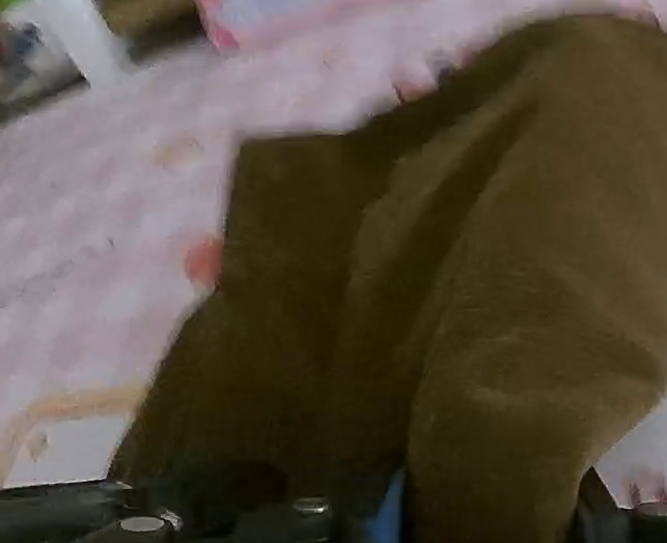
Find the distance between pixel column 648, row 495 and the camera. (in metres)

Maybe 0.191 metres.

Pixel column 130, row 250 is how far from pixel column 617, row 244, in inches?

I get 12.5 inches.

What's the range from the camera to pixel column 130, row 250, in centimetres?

About 41.0 centimetres from the camera.

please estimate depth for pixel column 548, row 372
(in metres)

That's 0.123 metres.

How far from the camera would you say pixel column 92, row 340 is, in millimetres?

Maybe 368 millimetres.

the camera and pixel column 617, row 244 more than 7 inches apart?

no

